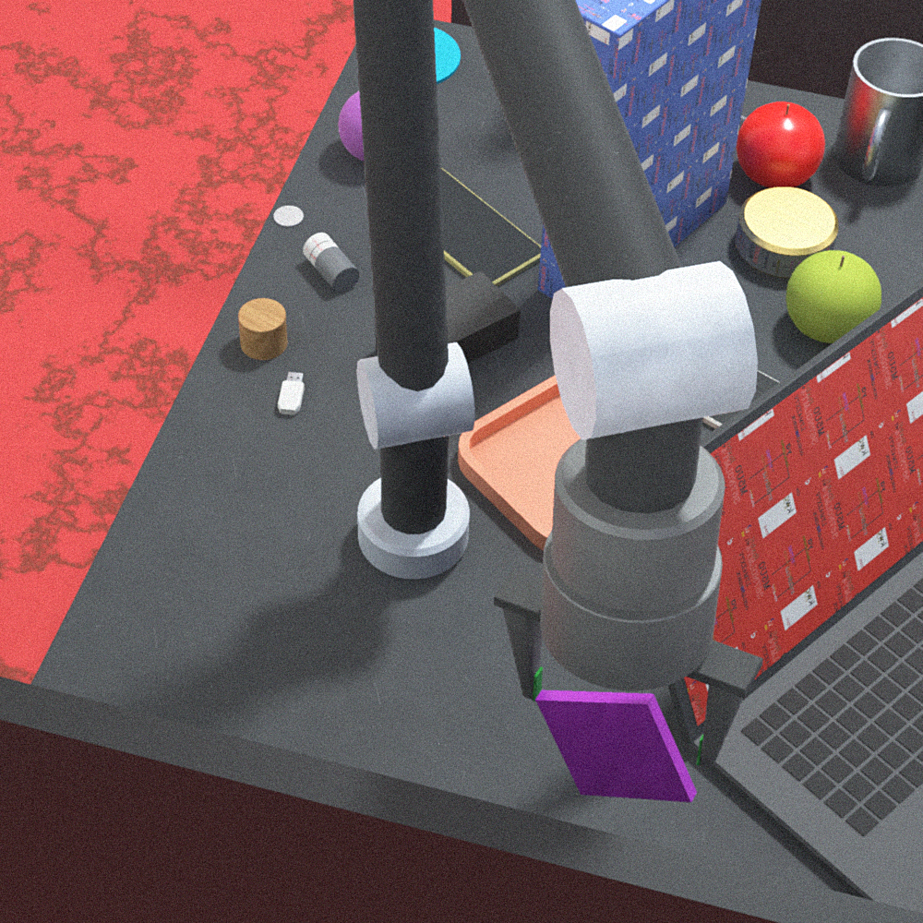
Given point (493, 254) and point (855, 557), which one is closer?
point (855, 557)

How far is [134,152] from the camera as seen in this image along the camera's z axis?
9.522 ft

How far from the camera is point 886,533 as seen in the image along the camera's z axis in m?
1.438

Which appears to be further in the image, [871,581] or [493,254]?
[493,254]

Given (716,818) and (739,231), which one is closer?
(716,818)

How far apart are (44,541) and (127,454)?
0.550 feet

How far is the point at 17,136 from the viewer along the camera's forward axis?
9.578ft

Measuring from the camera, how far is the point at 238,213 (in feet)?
9.262

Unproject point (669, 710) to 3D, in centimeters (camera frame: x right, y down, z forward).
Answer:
(14.7, 17.6, 138.8)

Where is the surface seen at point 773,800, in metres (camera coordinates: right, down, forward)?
(0.211, 0.230, 1.329)

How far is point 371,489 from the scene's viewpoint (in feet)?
4.812

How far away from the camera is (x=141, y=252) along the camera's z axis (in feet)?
9.074

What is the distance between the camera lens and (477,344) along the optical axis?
1592mm

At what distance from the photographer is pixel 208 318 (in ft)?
8.808

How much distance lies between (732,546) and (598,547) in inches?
19.91

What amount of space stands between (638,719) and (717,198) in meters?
0.850

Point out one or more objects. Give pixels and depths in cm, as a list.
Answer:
- USB stick (291,394): 156.1 cm
- cylinder (262,329): 157.3 cm

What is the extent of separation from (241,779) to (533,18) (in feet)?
1.170
